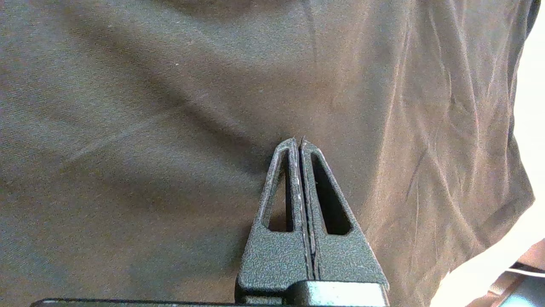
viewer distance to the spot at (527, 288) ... 99 cm
